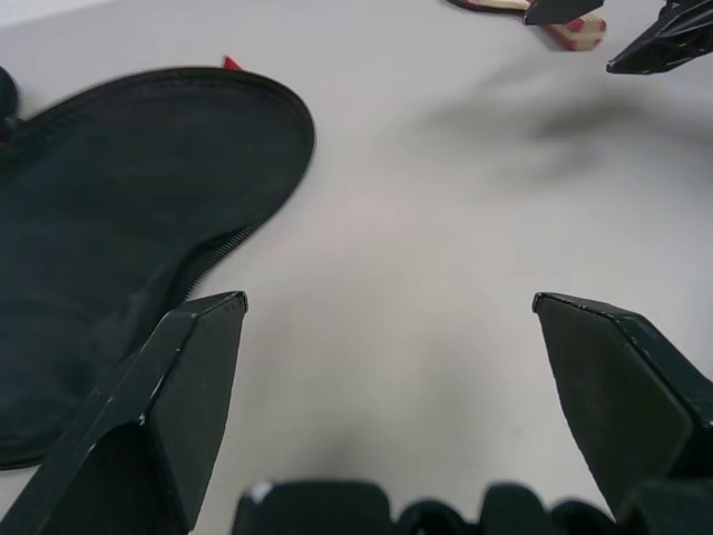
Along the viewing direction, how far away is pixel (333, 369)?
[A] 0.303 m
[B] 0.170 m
[B]
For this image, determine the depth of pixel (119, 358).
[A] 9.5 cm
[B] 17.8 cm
[B]
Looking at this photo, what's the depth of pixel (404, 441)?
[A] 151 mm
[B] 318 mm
[A]
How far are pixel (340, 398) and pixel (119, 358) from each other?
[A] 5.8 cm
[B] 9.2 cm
[B]
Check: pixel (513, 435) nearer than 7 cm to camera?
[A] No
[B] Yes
[A]
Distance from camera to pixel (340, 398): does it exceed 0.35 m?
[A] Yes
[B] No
[B]
